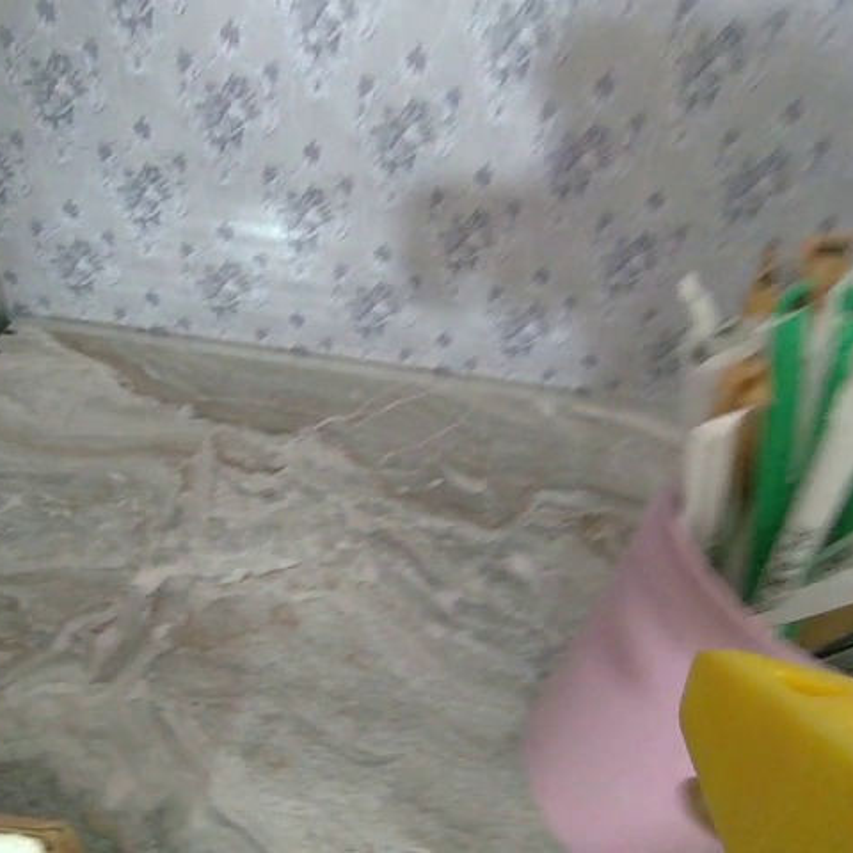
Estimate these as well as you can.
gripper-frame offset to the pink cup:
10.0 centimeters right, 14.3 centimeters down and 10.8 centimeters forward
